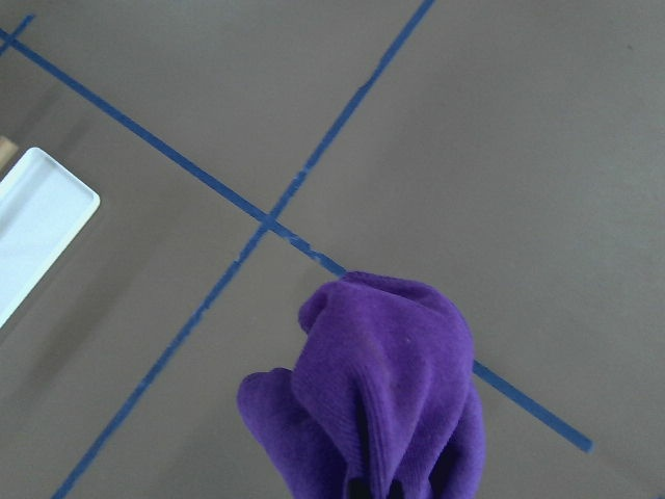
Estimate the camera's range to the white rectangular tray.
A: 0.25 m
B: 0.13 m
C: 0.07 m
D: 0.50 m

D: 0.50 m

